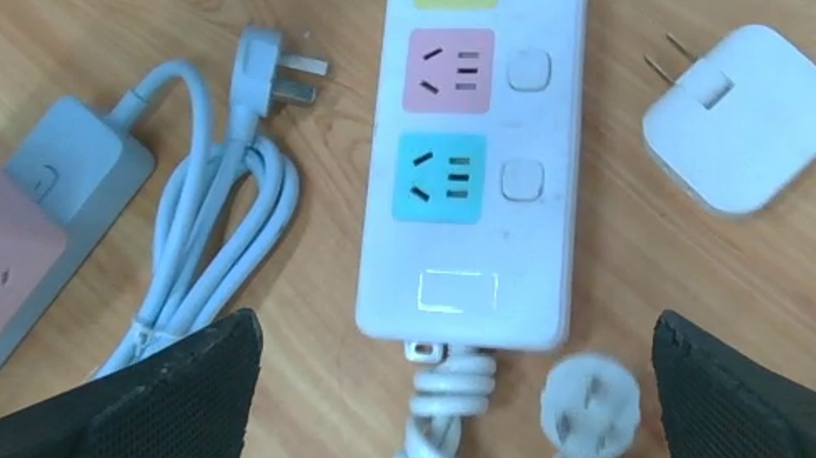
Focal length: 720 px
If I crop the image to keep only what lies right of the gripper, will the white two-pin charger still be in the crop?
yes
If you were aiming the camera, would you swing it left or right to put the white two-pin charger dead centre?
right
